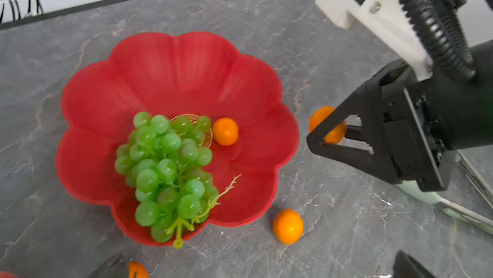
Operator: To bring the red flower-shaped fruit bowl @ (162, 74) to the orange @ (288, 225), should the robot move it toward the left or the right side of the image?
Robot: Right
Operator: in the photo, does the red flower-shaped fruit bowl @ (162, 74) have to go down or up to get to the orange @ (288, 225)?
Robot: Down
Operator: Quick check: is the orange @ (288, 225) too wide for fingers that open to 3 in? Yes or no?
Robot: No
